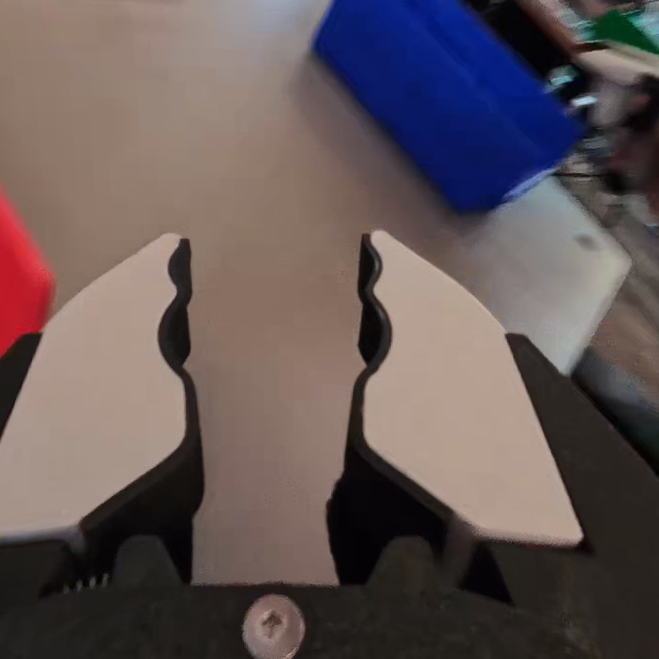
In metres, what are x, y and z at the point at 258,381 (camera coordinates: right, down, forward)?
(-0.042, 0.028, 0.296)

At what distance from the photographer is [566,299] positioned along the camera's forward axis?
0.594 metres

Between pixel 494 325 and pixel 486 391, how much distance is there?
1.8 centimetres

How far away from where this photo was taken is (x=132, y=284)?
3.95 inches

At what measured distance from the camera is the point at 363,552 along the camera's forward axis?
273mm

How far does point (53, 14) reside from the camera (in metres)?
0.343

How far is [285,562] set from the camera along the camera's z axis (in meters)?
0.256

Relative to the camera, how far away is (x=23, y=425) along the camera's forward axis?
7.2cm

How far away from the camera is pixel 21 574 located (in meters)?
0.057

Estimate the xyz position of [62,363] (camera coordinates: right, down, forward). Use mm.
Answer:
(-45, 5, 82)

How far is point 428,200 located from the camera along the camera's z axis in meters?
0.529

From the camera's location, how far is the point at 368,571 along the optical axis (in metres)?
0.269

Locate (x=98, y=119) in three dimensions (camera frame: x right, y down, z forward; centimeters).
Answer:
(-15.8, -14.4, 31.9)
